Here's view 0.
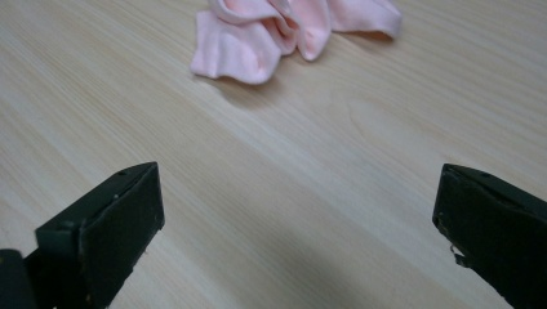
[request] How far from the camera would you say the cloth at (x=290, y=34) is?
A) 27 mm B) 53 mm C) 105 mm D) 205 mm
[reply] D)
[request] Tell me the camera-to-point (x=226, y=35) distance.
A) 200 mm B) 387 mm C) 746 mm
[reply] A)
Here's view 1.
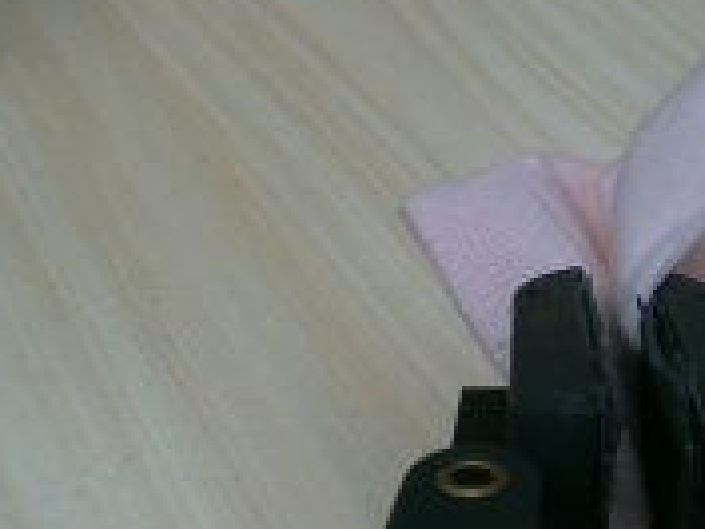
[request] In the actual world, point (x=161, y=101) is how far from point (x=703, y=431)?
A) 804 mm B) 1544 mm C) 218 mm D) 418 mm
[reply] C)
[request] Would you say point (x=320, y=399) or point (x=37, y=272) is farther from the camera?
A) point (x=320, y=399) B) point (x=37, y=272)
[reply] B)
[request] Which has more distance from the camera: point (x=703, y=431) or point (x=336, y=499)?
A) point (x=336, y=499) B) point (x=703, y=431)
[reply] A)
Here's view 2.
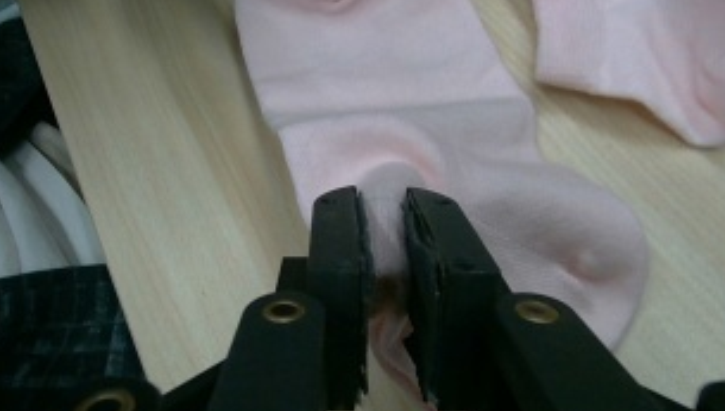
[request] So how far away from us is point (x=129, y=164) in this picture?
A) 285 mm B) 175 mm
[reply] B)
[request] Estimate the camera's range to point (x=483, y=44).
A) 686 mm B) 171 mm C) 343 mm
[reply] B)
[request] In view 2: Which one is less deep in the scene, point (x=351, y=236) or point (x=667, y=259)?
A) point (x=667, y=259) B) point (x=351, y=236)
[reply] B)
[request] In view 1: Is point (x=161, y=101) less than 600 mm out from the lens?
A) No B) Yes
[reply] B)
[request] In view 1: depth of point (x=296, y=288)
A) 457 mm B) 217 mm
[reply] B)
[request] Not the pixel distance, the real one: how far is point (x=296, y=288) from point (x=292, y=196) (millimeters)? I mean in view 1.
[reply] 27 mm
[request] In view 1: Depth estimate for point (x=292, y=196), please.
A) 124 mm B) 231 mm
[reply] B)
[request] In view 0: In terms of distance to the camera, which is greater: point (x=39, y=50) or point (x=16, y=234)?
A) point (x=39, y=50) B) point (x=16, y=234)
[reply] A)
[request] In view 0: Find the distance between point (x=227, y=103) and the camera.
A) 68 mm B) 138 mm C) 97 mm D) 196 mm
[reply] D)
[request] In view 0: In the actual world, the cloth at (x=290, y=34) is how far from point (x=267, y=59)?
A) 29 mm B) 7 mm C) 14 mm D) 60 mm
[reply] A)
